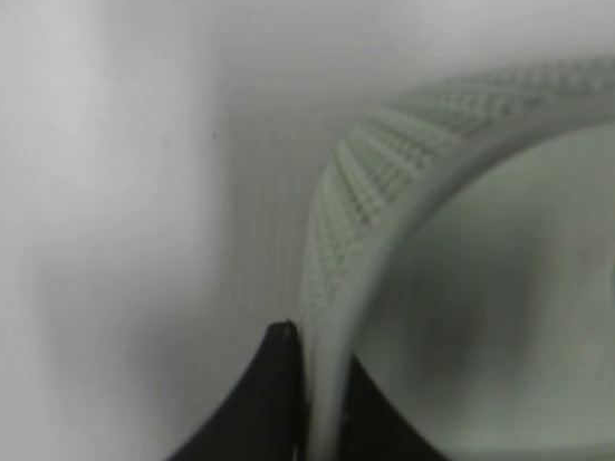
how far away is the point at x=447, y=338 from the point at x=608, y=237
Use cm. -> 6cm.
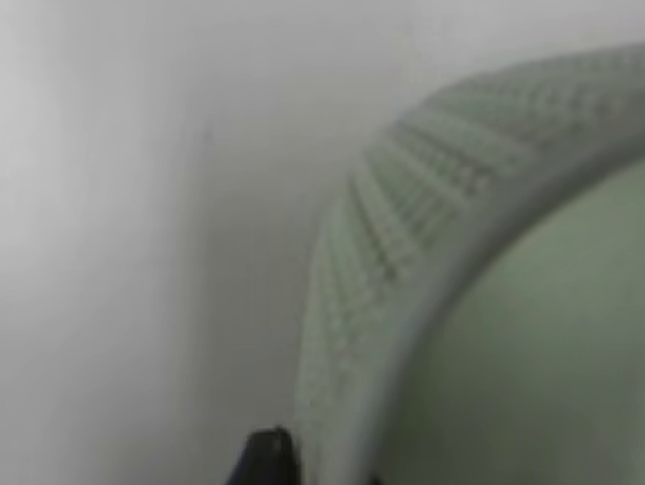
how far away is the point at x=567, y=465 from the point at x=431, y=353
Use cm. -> 4cm.
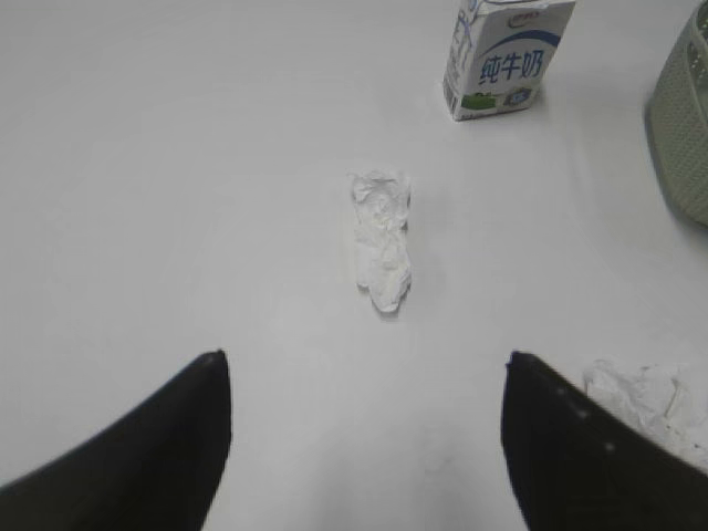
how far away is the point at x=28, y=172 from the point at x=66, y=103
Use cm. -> 7cm.
